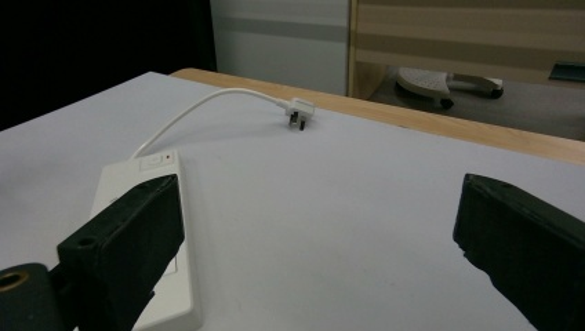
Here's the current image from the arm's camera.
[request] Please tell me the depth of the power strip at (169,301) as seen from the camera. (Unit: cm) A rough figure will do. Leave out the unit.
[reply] 20
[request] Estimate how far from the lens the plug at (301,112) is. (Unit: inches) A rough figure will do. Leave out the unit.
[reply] 16
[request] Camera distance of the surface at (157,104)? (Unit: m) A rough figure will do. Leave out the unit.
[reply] 0.53
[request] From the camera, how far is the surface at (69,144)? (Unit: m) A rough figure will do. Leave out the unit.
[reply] 0.44
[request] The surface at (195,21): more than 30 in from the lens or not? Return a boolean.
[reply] true
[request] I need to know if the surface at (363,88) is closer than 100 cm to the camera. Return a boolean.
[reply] false
